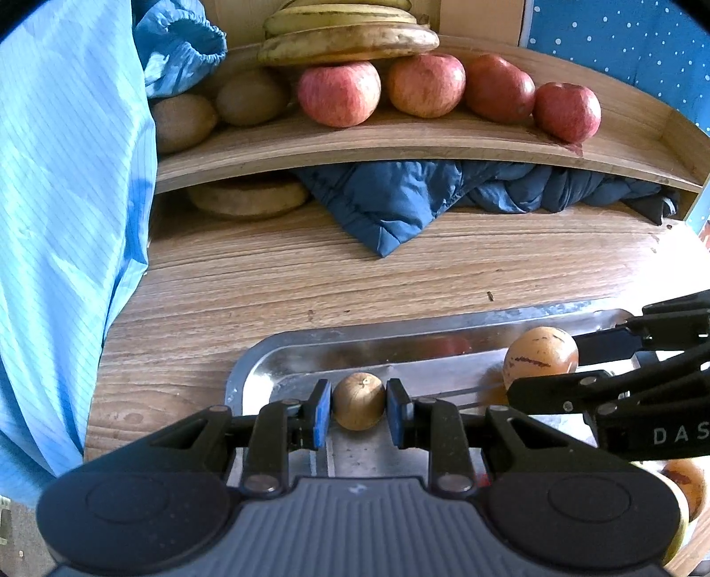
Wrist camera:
Q: How far does the camera sit from the point at x=169, y=113?
A: 193 mm
Q: How far does the camera sit from the point at x=280, y=124?
A: 233 mm
Q: How far does the camera sit from the point at x=611, y=138?
A: 254 mm
Q: How far does the camera sit from the point at x=558, y=179?
A: 252 mm
